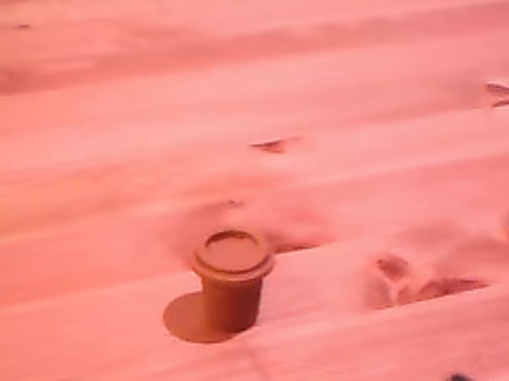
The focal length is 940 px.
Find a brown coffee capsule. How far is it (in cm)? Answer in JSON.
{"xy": [235, 260], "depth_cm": 34.1}
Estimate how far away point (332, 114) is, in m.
0.506
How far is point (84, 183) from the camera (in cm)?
44.5
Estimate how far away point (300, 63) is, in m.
0.561
